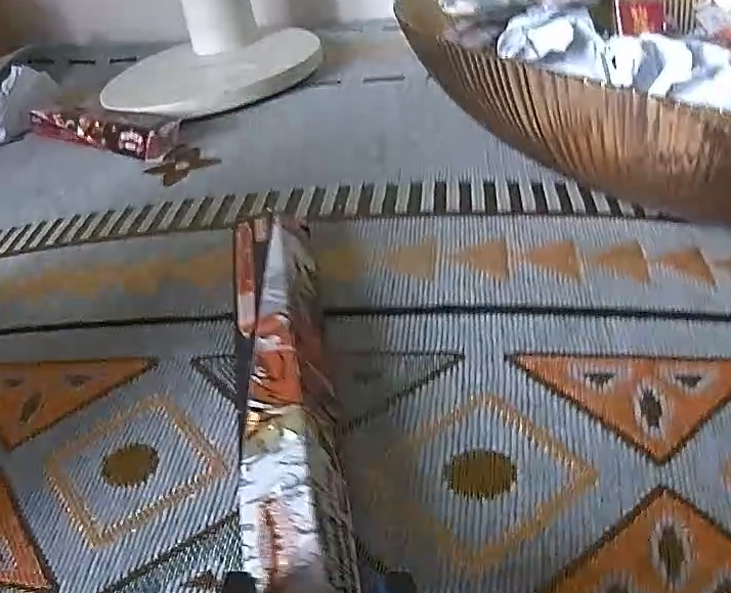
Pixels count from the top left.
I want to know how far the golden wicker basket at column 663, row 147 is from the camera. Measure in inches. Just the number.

7.4

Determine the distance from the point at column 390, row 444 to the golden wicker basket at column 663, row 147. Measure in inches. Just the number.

5.1

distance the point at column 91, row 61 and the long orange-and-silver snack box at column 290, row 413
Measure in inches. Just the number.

19.5

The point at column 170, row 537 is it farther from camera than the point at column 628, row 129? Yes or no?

no

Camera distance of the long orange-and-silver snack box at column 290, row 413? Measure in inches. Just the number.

5.9

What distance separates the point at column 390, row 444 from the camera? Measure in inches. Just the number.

6.8

